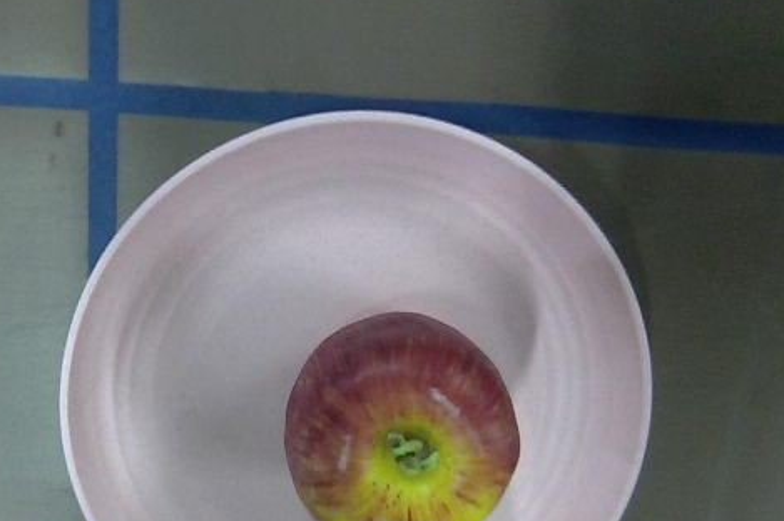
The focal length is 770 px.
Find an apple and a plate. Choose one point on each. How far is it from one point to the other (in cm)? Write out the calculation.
Apple: at (400, 435), depth: about 21.9 cm
Plate: at (330, 219), depth: about 26.6 cm
Offset across the image: about 7.3 cm
Depth offset = 26.6 - 21.9 = 4.7 cm
Total distance = sqrt(offset across the image^2 + depth offset^2) = sqrt(7.3^2 + 4.7^2) = 8.7 cm
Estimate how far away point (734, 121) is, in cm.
26.1
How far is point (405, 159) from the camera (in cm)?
25.1
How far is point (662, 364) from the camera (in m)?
0.28
